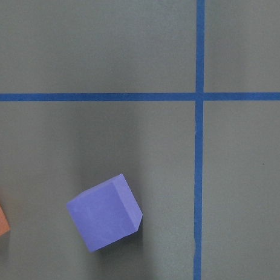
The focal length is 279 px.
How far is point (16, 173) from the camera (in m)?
0.374
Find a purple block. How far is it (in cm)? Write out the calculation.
Location: (106, 212)
Edges: (77, 228), (135, 199)
Size in the image = sqrt((135 - 77)**2 + (228 - 199)**2) = 65 px
Physical size ~ 7.7 cm
Distance = focal length * physical size / size in the image = 279 * 7.7 / 65 = 33.1 cm
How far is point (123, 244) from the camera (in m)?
0.374
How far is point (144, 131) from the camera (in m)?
0.361
